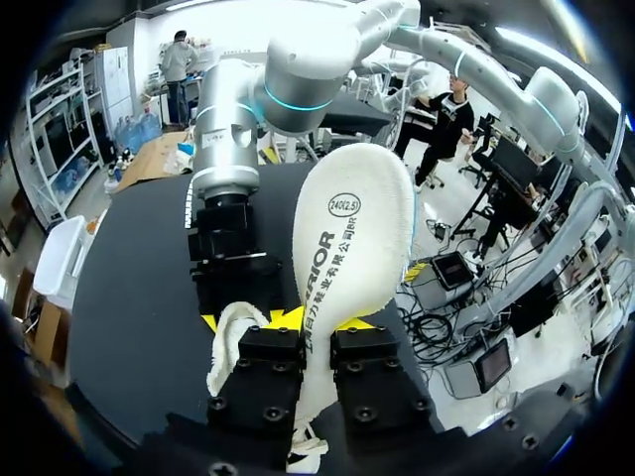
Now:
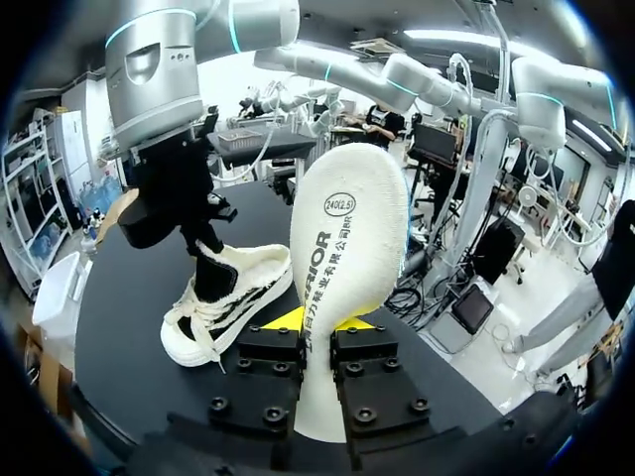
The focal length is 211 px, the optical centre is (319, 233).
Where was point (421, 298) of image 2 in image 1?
[451, 333]
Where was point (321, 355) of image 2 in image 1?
moved
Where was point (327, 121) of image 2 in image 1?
[403, 99]
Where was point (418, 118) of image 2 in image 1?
[492, 120]
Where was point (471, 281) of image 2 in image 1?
[503, 332]
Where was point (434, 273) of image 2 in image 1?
[473, 311]
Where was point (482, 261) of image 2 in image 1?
[518, 311]
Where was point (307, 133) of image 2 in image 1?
[378, 106]
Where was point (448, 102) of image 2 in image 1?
[571, 150]
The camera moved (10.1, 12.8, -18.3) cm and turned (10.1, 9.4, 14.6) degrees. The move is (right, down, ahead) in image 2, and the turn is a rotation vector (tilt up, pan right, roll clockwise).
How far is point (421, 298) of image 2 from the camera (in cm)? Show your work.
Same point in image 1: (451, 333)
Lens distortion: too large to triangulate
Depth by eye ≈ 106.2 cm
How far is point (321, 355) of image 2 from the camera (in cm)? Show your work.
Same point in image 1: it moved, so can't triangulate
Depth by eye ≈ 8.7 cm
